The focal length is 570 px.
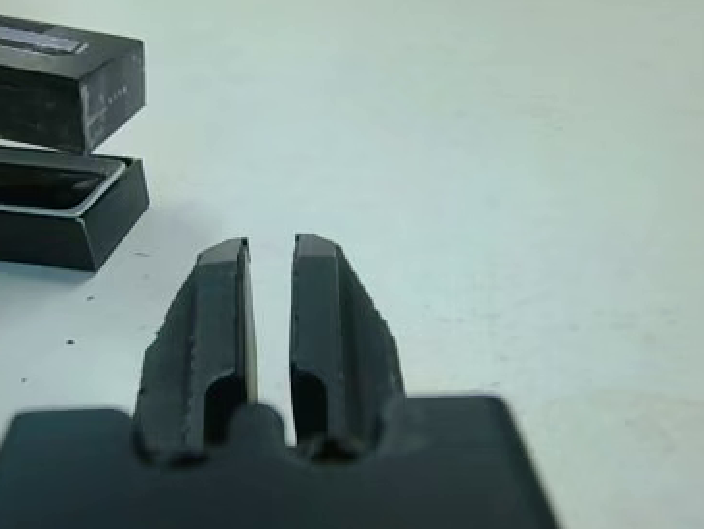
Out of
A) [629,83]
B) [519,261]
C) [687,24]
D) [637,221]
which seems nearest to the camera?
[519,261]

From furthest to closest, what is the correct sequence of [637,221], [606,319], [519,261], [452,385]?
1. [637,221]
2. [519,261]
3. [606,319]
4. [452,385]

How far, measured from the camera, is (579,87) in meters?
0.358

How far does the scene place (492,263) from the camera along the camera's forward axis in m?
0.215

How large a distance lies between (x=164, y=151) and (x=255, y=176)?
0.179 ft

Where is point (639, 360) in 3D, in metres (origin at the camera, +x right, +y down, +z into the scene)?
(0.084, 0.028, 0.181)

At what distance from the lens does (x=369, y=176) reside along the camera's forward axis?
26.3 cm

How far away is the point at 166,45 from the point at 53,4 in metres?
0.184

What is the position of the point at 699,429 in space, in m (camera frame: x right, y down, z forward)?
(0.090, 0.043, 0.161)

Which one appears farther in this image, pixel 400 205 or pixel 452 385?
pixel 400 205

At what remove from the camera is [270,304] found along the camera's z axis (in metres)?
0.191

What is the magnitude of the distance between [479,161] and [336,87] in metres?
0.115

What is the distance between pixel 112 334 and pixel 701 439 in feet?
0.547

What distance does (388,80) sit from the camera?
362 millimetres

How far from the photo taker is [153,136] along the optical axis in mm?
289

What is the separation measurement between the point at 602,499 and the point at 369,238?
0.117 m

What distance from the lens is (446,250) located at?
0.722 feet

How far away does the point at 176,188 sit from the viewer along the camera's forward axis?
0.813 feet

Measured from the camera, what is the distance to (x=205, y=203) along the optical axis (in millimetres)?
239

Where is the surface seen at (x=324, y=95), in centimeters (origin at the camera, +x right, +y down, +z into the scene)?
(-1.6, -10.0, 34.2)

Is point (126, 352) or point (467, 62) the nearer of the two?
point (126, 352)

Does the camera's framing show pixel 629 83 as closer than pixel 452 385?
No

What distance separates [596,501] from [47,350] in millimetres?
156
